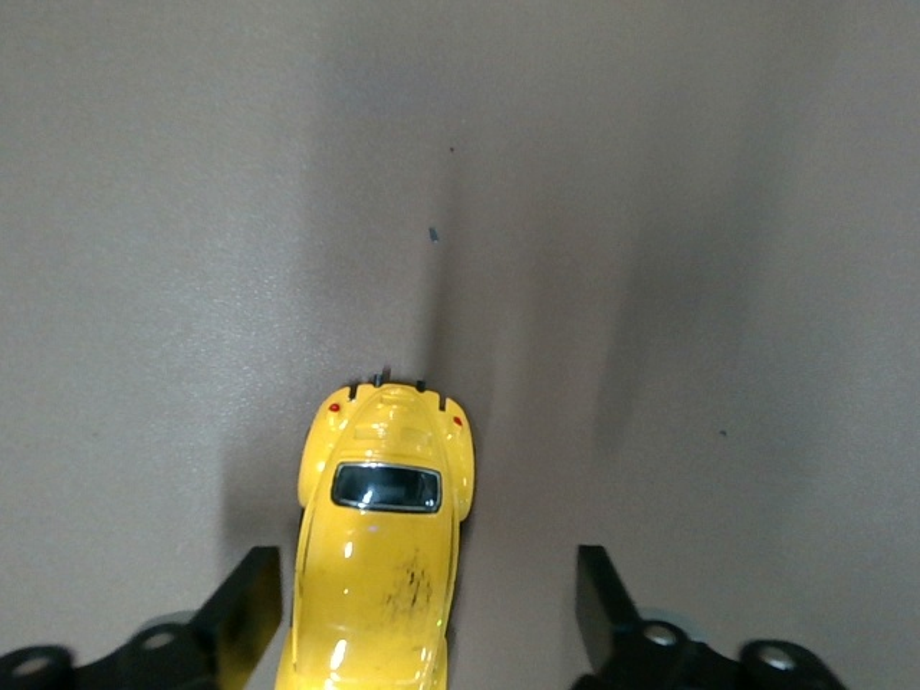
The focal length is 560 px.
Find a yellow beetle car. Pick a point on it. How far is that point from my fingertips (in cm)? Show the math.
Where the fingertips would meet: at (429, 561), depth ≈ 16.4 cm
Yellow beetle car: at (384, 485), depth ≈ 13.3 cm
Ahead = object depth - fingertip depth = 13.3 - 16.4 = -3.1 cm
Right of the fingertips ≈ -0.9 cm
Down from the fingertips ≈ -3.0 cm
Straight-line distance = √(ahead² + right² + down²) = √((-3.1)² + (-0.9)² + (-3.0)²) = 4.4 cm
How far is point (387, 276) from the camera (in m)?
0.159
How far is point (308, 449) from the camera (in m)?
0.146
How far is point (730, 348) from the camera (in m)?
0.174
